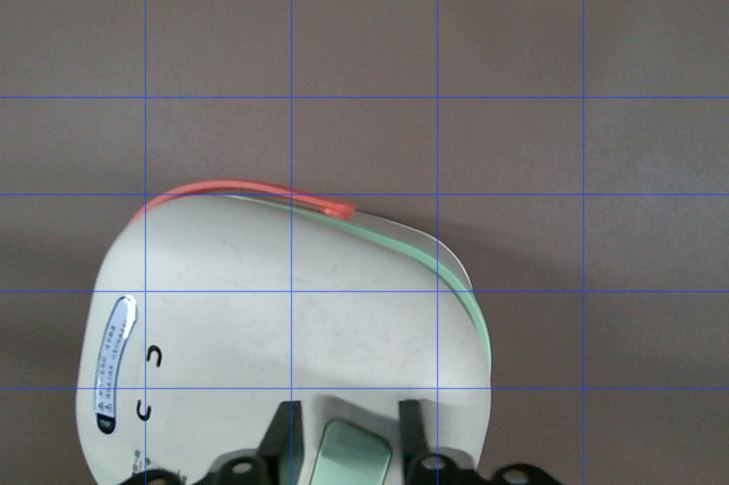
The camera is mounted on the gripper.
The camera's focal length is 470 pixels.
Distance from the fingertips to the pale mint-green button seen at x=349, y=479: 51 millimeters.
